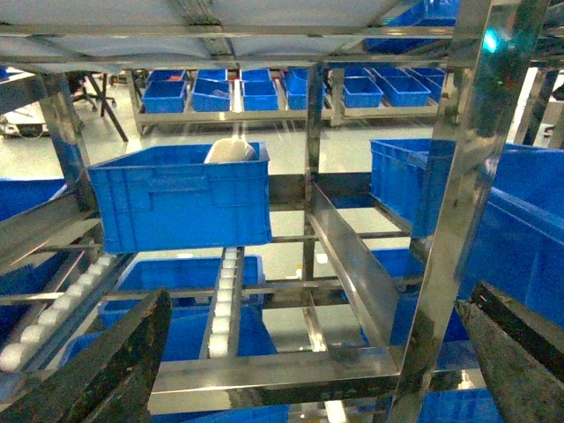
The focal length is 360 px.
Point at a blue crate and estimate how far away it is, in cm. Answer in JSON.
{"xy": [176, 199], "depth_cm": 63.2}
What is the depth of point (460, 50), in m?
0.242
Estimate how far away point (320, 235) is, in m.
0.869
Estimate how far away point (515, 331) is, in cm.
8.4
